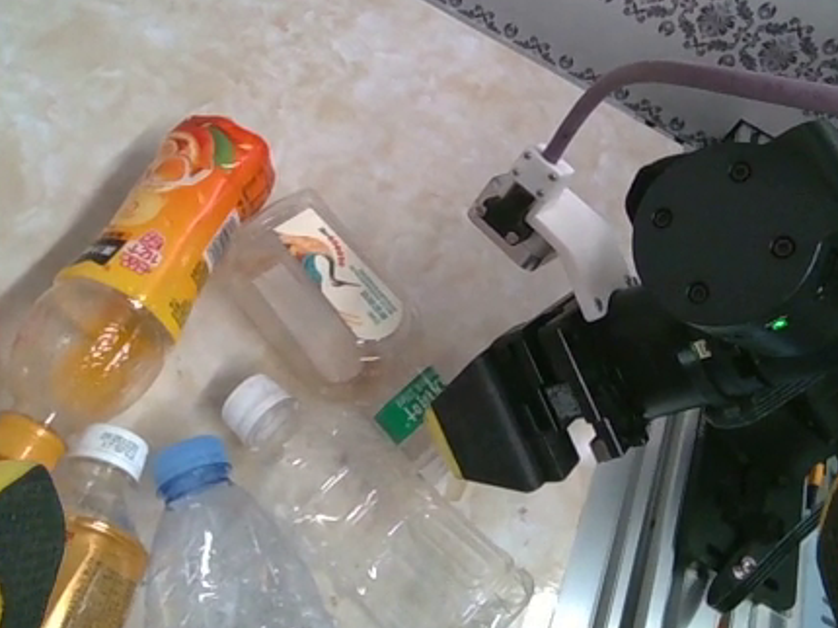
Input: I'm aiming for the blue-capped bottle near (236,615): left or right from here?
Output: left
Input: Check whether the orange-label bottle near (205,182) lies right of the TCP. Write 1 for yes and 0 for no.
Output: 0
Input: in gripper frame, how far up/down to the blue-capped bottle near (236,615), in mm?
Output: 206 mm down
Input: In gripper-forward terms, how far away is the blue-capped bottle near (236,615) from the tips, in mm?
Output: 139 mm
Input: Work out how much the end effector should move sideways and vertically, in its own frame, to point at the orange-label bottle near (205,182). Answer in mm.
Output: 119 mm to the left; 80 mm down
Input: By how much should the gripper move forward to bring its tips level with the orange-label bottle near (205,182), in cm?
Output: 29.2 cm
